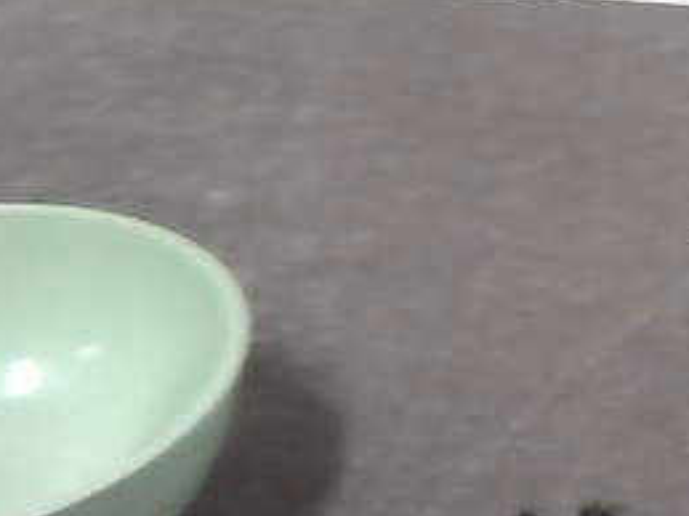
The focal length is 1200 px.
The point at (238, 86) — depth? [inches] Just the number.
22.8
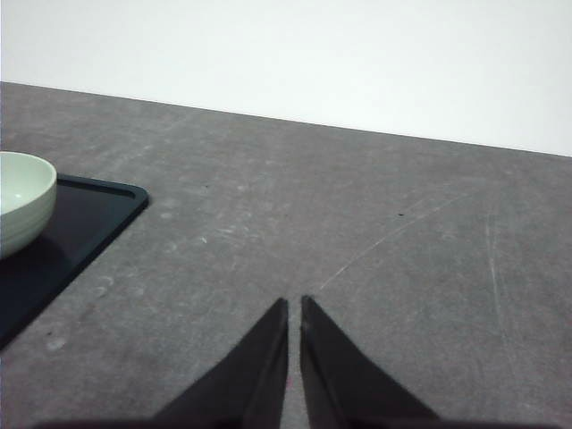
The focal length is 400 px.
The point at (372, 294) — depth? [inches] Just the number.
13.3
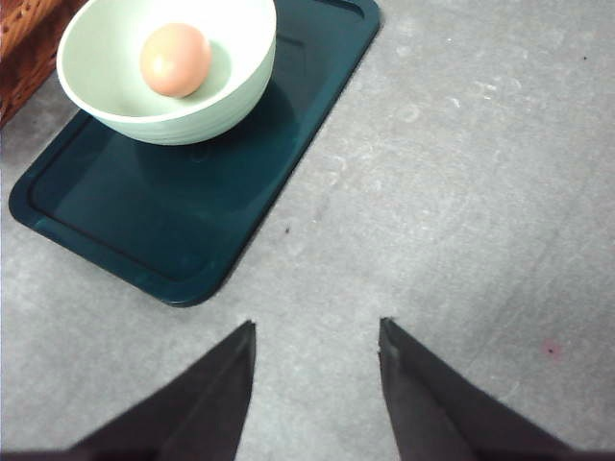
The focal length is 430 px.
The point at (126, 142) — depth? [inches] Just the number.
12.0
